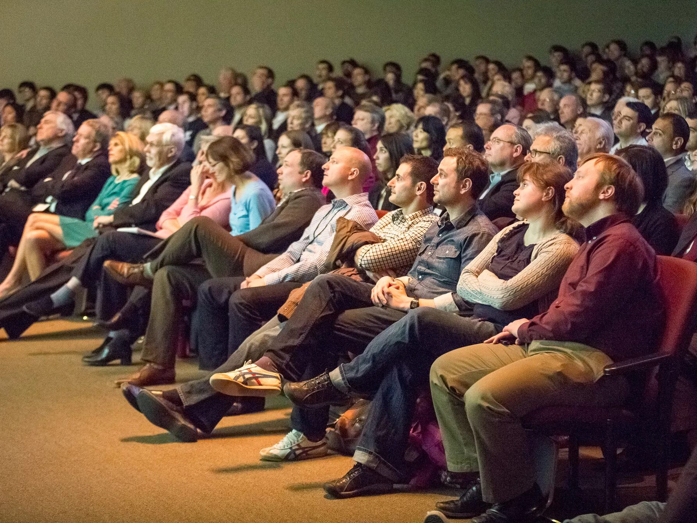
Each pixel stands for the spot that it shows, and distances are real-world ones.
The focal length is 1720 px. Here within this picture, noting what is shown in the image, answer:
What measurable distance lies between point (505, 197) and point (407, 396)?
2.05 metres

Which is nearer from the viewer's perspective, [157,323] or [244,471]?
[244,471]

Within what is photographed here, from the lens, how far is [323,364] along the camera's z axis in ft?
18.8

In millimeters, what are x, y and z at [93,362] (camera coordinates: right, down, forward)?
(-1203, 475, 8135)

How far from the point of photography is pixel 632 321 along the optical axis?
4.44m

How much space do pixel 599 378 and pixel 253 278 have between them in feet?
9.95

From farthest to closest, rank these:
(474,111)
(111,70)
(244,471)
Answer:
(111,70) > (474,111) > (244,471)

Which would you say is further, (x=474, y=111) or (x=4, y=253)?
(x=474, y=111)

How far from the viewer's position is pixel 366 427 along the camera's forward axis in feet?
16.8

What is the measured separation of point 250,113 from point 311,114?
0.44m

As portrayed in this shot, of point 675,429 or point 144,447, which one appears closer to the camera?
point 675,429

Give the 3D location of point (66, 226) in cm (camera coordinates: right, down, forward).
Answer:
(-161, -20, 985)

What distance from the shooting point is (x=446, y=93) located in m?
17.8

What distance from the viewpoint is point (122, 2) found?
20188mm

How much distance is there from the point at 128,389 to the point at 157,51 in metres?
14.6

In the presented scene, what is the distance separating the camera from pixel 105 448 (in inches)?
231

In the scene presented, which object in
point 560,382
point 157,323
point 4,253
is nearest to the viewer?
point 560,382

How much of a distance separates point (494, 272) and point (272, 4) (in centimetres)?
1532

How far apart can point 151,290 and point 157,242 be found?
589 mm

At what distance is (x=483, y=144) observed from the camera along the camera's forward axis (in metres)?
7.75

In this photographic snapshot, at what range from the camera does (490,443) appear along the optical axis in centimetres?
437

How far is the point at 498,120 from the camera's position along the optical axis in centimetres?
987

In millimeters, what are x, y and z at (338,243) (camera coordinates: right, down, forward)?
(-37, -67, 6434)
